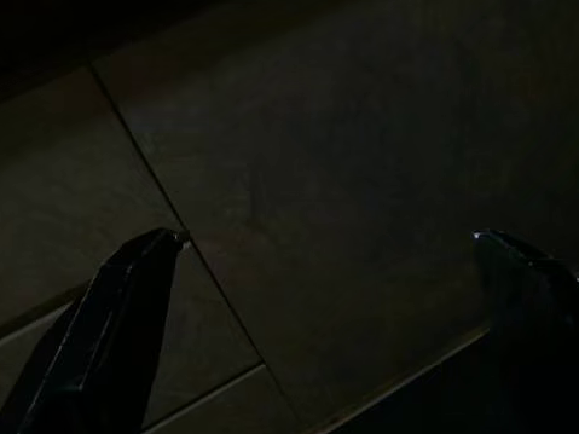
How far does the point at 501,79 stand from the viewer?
20.43 inches

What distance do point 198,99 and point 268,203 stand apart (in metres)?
0.134

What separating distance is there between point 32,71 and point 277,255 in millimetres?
293

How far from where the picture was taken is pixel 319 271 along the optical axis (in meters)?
0.569

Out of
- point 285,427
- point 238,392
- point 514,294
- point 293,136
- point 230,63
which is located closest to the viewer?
point 514,294

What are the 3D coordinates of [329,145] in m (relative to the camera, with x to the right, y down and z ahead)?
(0.037, -0.068, 0.462)

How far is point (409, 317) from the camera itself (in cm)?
73.2

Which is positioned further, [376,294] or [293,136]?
[376,294]

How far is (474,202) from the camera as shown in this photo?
0.631 metres

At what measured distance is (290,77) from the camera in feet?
1.313

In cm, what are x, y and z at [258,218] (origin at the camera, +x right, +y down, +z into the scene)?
(-3.0, 0.0, 47.7)

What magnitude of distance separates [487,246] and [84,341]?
79 millimetres

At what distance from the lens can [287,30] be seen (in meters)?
0.373

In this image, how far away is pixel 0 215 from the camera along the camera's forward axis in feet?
1.183

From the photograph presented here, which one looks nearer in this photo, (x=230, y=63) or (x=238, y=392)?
(x=230, y=63)

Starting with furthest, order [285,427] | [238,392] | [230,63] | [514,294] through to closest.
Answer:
[285,427]
[238,392]
[230,63]
[514,294]

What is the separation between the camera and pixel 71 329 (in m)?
0.074

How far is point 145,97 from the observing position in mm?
355

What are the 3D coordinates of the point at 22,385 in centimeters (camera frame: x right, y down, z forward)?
(-3.5, 2.2, 6.6)

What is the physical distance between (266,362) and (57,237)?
1.079 feet

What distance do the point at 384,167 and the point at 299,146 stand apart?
0.378 feet

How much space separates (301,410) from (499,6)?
59.9cm

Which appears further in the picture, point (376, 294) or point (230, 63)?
point (376, 294)
